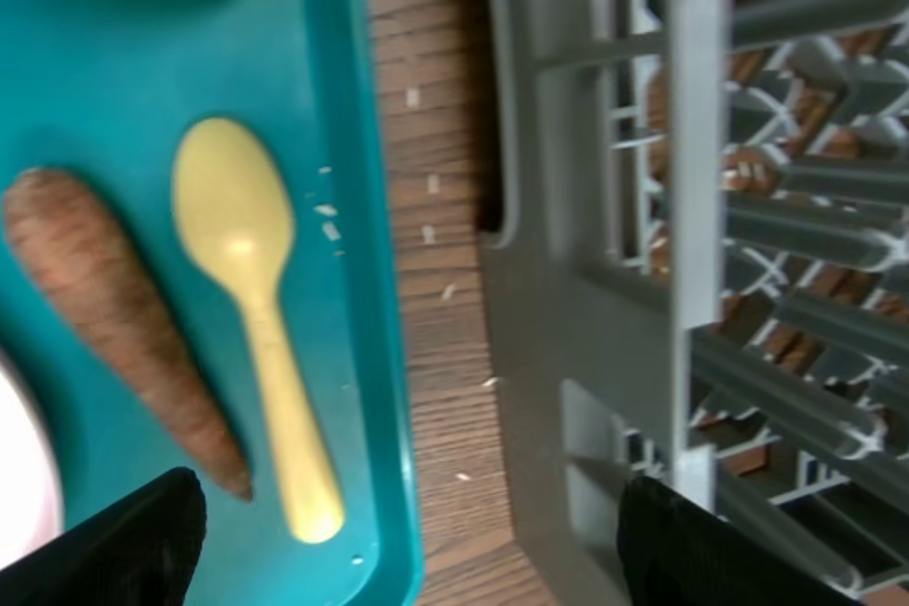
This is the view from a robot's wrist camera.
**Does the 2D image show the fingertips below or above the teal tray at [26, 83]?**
below

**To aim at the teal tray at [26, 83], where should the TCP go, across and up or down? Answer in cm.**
left: 10.8, up: 6.1

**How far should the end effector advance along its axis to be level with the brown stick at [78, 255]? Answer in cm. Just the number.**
6.8

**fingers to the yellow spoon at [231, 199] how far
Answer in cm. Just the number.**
11.2

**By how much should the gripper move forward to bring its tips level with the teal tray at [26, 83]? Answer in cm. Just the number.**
9.3

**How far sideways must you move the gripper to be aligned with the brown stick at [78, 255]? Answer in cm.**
left: 9.1

